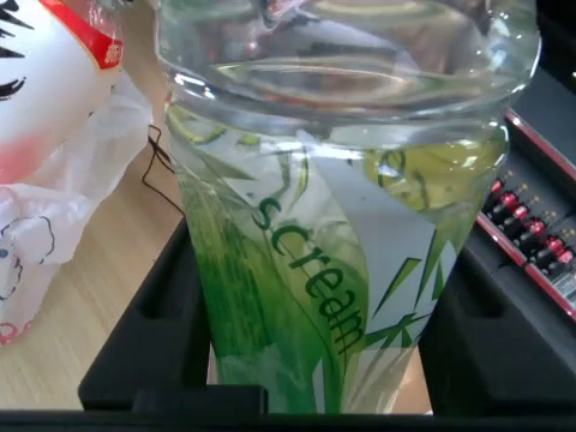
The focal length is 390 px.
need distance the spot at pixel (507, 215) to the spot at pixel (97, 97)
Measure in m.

1.874

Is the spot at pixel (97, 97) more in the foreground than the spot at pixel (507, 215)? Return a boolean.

true

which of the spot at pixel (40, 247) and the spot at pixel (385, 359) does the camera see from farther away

spot at pixel (40, 247)

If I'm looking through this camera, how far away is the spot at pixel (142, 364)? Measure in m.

0.068

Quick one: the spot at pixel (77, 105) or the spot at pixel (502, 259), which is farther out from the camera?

spot at pixel (502, 259)

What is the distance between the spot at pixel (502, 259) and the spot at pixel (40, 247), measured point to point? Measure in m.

2.007

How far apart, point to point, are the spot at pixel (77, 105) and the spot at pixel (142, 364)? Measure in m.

0.185

